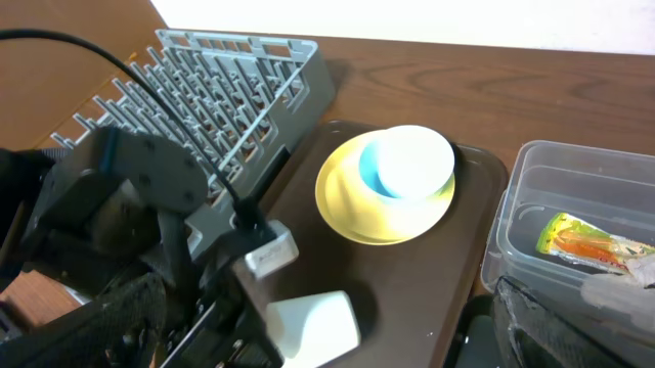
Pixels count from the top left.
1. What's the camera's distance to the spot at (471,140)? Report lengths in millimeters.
471 millimeters
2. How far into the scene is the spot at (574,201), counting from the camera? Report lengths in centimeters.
37 centimeters
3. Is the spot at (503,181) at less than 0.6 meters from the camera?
yes
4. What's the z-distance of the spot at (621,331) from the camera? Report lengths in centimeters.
30 centimeters
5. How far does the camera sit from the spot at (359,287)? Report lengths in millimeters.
393 millimeters
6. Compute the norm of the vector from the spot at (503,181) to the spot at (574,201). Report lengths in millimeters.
77 millimeters
